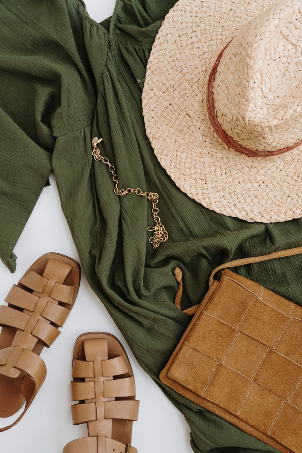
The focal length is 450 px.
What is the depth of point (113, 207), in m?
0.684
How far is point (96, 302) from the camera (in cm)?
70.4
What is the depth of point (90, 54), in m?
0.682
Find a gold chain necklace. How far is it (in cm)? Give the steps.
Position in the image: (149, 195)
Endpoints: (92, 138), (166, 239)
Span in the image = sqrt((166 - 92)^2 + (239 - 138)^2) = 125 px
True span: about 19.5 cm
Distance from the camera = focal length * true span / span in the image = 450 * 19.5 / 125 = 70.2 cm
